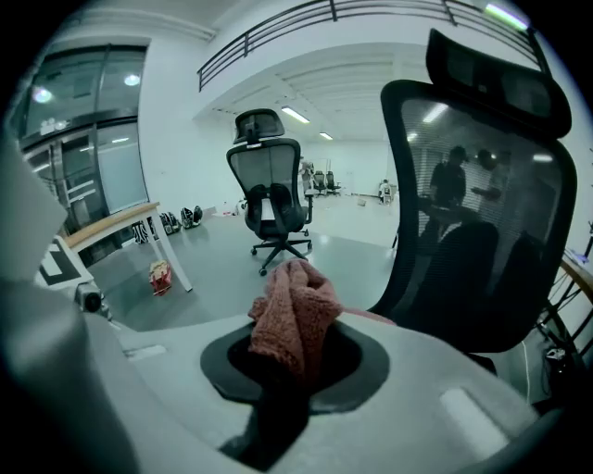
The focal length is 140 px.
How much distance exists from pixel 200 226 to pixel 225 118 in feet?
9.57

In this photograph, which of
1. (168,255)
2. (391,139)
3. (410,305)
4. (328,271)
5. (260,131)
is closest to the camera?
(391,139)

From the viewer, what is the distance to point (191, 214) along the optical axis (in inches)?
91.81

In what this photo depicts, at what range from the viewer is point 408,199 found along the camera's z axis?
17.5 centimetres

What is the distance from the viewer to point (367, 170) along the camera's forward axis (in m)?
5.27

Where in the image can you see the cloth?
[294, 320]

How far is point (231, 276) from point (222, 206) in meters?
2.87

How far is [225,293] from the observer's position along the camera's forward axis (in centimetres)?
99.5

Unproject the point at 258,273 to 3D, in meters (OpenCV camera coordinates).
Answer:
(-0.361, 0.311, 1.214)

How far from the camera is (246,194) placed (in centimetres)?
100.6

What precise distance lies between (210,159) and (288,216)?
3268 mm

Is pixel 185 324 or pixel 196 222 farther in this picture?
pixel 196 222

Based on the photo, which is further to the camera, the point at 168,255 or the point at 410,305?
the point at 168,255

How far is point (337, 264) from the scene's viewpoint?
1.30 m

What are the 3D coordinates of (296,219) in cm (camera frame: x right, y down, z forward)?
(-1.0, -14.2, 103.5)

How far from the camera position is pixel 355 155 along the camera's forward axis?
5208mm

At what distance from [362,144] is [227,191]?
5.58 meters

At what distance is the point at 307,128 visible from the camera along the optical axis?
4045 millimetres
